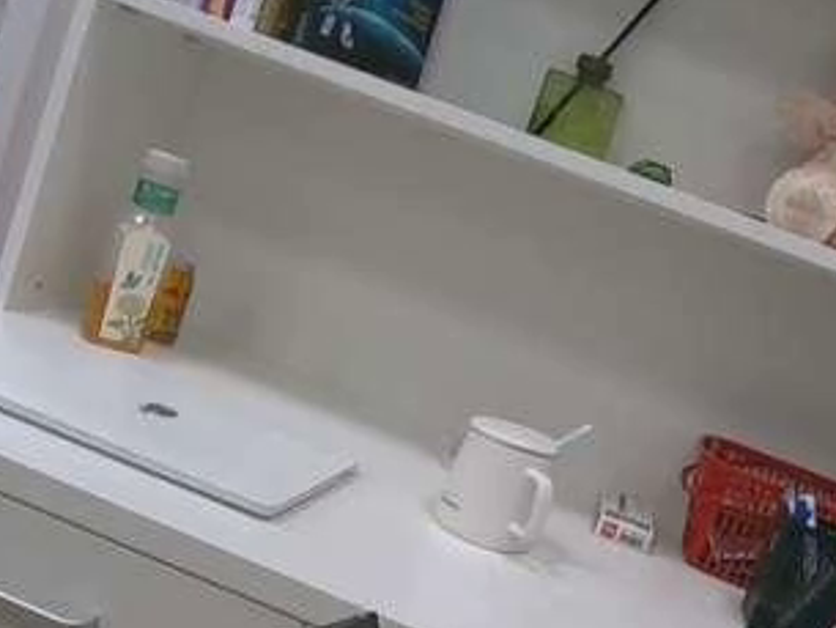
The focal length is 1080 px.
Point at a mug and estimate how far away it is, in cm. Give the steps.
Pixel: (494, 503)
Edges: (476, 544), (526, 429)
Size in pixels = √((526 − 476)² + (544 − 429)²) = 125 px
Actual size ≈ 10.4 cm
Distance = focal length × actual size ÷ size in pixels = 1080 × 10.4 ÷ 125 = 89.9 cm
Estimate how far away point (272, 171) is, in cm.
123.3
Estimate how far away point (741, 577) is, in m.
1.060
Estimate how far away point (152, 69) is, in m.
1.131
